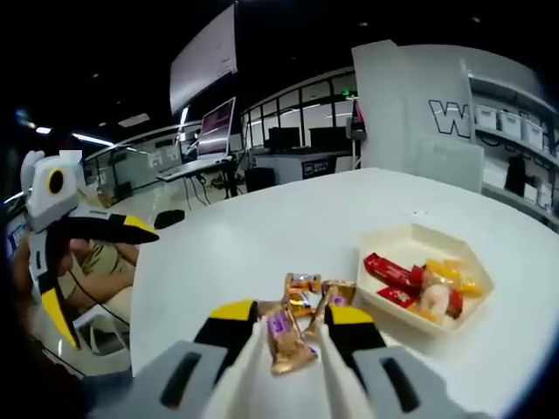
is the snack packets at (293,327) more distant from the lens than the spot at pixel (418,162)
Yes or no? Answer: no
Find the depth of the cream tray at (393,244). I need it in cm. No need to be exact. Answer: 26cm
Depth reading at the spot at pixel (292,229)? I need it in cm. No need to be exact. Answer: 36cm
in the picture how much farther away the spot at pixel (213,161) is than the spot at pixel (286,217)
I need it in cm. No need to be exact. Answer: 20cm
